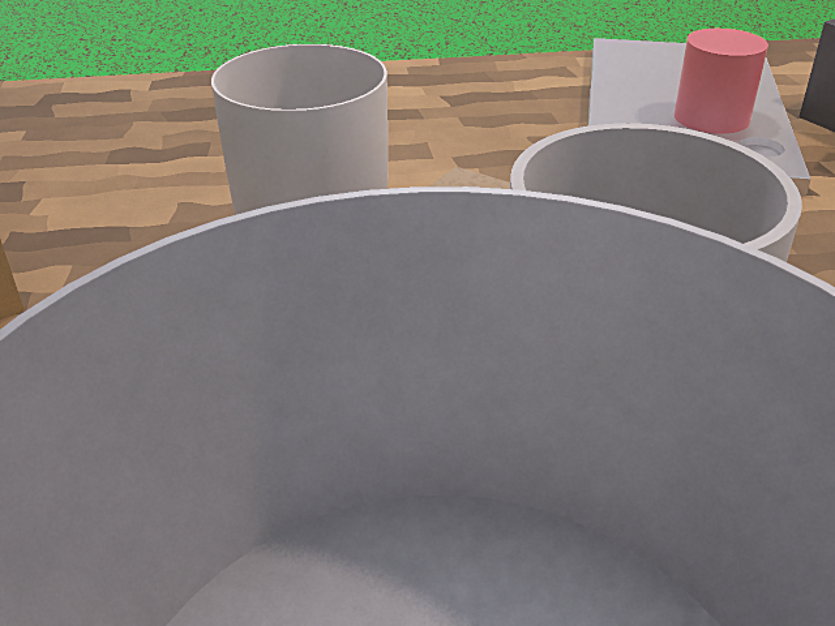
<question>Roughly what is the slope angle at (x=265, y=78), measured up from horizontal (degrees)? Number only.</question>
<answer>90</answer>
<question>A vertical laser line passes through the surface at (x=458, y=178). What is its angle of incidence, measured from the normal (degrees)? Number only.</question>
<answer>0</answer>
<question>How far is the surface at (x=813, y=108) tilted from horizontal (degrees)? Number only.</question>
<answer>90</answer>
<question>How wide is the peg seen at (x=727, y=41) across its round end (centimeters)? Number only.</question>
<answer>4.4</answer>
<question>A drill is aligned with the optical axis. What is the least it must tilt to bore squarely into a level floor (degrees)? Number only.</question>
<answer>53</answer>
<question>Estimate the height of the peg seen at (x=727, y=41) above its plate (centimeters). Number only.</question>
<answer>4.6</answer>
